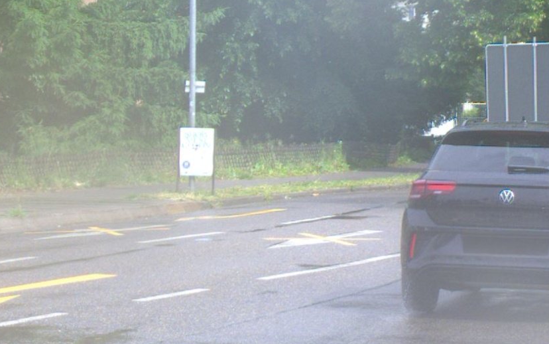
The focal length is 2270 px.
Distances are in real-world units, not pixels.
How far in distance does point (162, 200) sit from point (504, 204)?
2209cm

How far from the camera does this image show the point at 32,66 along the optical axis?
47.4m

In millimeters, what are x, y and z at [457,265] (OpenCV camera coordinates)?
(1378, 694, 17206)

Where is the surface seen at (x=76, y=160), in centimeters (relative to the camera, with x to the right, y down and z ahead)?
(-378, -21, 4324)

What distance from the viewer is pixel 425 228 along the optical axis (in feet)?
56.8

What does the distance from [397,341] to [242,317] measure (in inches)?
52.1

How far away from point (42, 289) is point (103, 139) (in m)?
27.8

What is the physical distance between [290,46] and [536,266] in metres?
52.2

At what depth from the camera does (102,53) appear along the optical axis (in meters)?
49.9

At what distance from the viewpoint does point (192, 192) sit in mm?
40371

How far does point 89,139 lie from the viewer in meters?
48.0

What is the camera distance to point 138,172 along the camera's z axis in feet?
144

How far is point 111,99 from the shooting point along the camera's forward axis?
4856cm

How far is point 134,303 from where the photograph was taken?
62.3 feet

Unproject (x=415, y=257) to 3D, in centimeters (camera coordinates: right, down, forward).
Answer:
(107, 64, 1735)

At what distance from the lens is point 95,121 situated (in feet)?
160
